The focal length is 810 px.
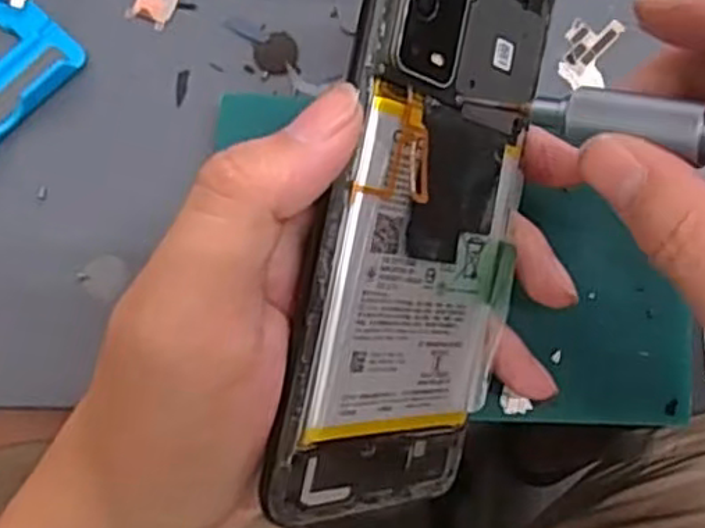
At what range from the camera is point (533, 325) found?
270 millimetres

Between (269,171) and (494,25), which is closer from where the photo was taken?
(269,171)

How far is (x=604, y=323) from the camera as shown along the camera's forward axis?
26.7 centimetres

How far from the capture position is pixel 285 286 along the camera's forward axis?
0.210 meters

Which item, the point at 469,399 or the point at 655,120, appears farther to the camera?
the point at 469,399

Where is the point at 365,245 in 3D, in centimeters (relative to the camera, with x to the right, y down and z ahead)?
(0.4, -0.5, 20.9)

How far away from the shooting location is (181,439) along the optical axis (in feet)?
0.625

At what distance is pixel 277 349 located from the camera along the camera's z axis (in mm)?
202

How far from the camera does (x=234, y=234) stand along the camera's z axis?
18.6cm

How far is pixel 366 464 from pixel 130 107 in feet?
0.533

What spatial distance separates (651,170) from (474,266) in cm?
7.4

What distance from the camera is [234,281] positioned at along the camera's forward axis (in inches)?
7.40

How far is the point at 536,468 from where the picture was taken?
96.8cm

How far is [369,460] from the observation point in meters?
0.225

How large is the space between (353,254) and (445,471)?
0.083 meters

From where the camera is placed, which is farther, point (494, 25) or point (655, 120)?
point (494, 25)

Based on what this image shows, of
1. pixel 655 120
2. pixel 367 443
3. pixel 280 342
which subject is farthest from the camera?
pixel 367 443

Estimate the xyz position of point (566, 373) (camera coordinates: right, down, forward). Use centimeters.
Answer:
(7.2, 3.7, 26.8)

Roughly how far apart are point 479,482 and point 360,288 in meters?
0.839

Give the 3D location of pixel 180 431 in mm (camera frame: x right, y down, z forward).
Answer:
(-36, 36, 190)

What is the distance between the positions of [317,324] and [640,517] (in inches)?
15.19

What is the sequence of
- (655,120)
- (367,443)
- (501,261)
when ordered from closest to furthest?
(655,120) → (367,443) → (501,261)

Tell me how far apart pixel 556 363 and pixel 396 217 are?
0.298 feet
